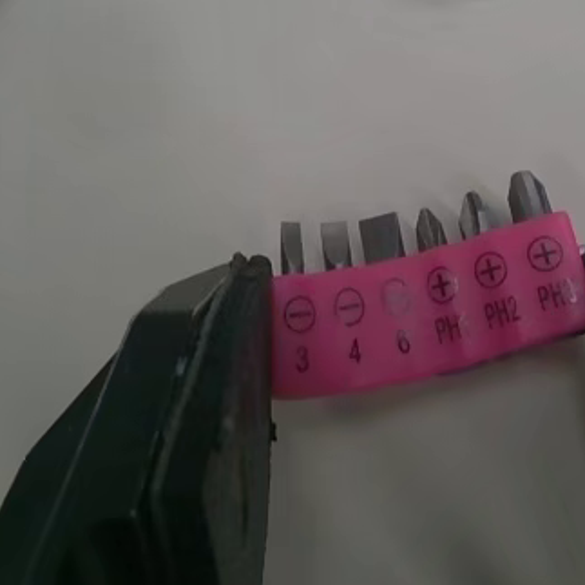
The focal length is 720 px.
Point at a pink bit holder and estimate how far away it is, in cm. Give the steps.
Position in the image: (419, 301)
Edge pixels: (412, 255), (440, 374)
Apparent size = sqrt((440 - 412)**2 + (374 - 255)**2) = 122 px
Actual size ~ 1.6 cm
Distance from the camera = focal length * actual size / apparent size = 720 * 1.6 / 122 = 9.4 cm
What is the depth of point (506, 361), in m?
0.104
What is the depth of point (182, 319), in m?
0.072
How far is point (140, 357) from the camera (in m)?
0.068
